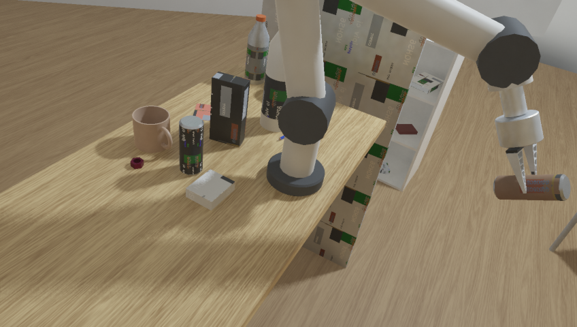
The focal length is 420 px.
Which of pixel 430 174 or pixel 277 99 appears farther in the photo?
pixel 430 174

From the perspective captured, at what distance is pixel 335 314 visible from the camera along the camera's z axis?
1.781 meters

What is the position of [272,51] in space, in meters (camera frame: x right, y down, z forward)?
(-0.040, -0.279, 1.055)

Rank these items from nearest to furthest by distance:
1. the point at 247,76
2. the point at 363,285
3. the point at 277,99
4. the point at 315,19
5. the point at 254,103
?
the point at 315,19
the point at 277,99
the point at 254,103
the point at 247,76
the point at 363,285

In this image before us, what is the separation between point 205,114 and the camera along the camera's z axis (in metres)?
1.199

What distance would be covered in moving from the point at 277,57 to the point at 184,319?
0.647 m

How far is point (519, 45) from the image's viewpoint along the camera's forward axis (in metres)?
0.771

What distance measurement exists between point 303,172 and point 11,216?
593 millimetres

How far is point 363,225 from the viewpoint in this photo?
223.5cm

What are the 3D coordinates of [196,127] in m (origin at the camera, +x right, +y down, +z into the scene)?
(-0.196, -0.077, 0.907)

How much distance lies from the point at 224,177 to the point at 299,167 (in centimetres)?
17.0

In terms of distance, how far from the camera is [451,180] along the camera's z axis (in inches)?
105.17

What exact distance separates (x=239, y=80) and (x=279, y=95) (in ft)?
0.457

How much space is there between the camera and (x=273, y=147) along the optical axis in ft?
3.673

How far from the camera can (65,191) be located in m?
0.884

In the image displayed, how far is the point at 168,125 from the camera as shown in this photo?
1.019 metres

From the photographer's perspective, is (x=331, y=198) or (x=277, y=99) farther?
(x=277, y=99)
